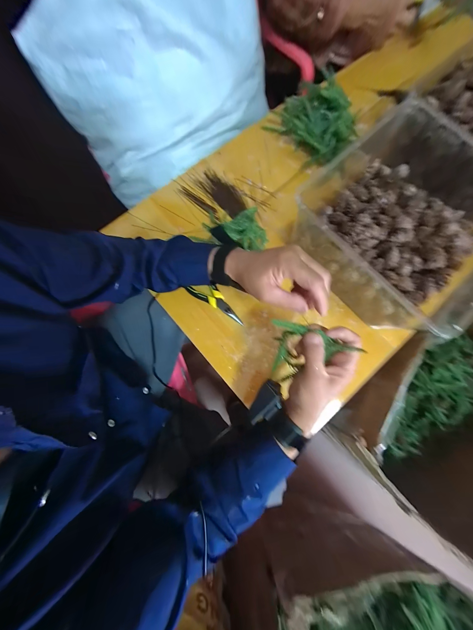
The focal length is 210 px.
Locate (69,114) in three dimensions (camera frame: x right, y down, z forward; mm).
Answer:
(-356, -427, 438)

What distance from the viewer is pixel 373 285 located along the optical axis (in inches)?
13.63

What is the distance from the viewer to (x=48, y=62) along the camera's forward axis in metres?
0.39

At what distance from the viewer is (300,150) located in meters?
0.50

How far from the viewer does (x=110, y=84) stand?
1.253ft

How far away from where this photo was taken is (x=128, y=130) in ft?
1.45

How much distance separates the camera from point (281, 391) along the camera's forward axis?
32.6 cm

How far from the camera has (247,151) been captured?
0.49m

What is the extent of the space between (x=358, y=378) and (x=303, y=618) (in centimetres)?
38.4

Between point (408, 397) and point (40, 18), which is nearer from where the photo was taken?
point (40, 18)

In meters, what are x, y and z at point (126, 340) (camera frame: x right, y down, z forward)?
(-0.248, 0.058, 0.465)

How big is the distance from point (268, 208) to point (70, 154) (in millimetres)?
544

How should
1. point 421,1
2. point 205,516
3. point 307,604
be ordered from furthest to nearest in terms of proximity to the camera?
1. point 421,1
2. point 307,604
3. point 205,516

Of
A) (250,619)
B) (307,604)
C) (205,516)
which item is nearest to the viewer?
(205,516)

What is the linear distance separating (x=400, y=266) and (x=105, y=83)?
63.6 cm

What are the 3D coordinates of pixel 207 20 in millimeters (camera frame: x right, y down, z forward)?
(-61, -623, 435)

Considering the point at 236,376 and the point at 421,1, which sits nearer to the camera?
the point at 236,376

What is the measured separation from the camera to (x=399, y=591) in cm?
37.1

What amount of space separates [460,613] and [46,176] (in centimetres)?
135.1

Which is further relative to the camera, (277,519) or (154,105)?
(277,519)

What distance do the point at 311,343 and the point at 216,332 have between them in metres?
0.21

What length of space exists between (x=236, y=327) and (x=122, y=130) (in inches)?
19.19

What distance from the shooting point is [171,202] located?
481 millimetres
